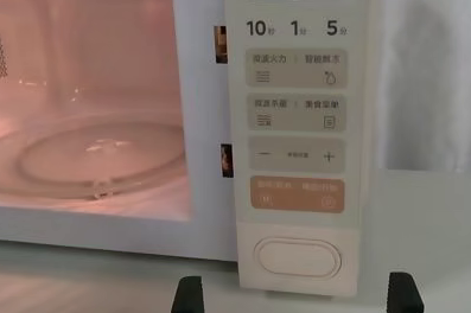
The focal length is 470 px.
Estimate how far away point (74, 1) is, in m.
0.577
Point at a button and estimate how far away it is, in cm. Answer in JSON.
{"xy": [297, 259], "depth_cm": 30.7}
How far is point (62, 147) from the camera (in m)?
0.483
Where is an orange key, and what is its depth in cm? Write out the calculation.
Position in the image: (299, 195)
Edge pixels: (251, 192), (345, 196)
Span in the image = √((345 − 251)² + (196 − 192)²) = 94 px
Physical span ≈ 5.8 cm
Depth = focal length × physical span / span in the image = 470 × 5.8 / 94 = 29.0 cm
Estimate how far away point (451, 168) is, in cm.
62.2
